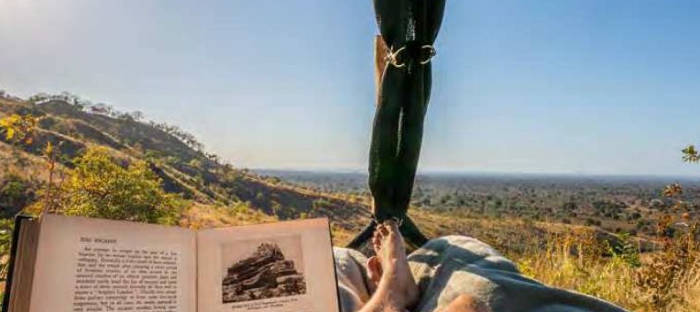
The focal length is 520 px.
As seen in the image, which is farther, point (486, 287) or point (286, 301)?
point (486, 287)

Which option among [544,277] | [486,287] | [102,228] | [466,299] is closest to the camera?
[102,228]

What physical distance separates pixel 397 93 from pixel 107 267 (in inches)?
60.4

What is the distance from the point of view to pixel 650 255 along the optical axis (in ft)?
10.2

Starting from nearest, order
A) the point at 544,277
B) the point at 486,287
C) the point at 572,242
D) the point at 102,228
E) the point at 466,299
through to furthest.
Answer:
the point at 102,228
the point at 466,299
the point at 486,287
the point at 544,277
the point at 572,242

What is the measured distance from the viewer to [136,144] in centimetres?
1894

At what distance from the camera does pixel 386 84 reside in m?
2.12

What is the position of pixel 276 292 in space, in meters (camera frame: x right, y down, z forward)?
(-0.12, 0.22, 0.85)

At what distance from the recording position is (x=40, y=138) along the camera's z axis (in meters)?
13.7

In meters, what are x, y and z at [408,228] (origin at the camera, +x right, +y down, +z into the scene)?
(0.25, 0.31, 2.26)

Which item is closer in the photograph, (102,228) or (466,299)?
(102,228)

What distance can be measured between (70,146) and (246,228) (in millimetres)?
16178

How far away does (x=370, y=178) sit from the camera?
2.24 meters

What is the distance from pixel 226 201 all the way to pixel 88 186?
9258mm

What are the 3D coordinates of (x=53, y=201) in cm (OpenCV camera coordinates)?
(-153, 23, 276)

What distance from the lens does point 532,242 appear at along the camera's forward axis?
415 centimetres

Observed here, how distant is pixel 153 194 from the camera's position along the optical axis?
11.0 feet

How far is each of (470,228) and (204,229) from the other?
12929 millimetres

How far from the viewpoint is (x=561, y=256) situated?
10.8 feet

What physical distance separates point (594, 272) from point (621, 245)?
0.82m

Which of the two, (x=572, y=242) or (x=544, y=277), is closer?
(x=544, y=277)

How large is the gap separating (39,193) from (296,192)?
48.0 feet

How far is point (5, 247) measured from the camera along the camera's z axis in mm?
1811
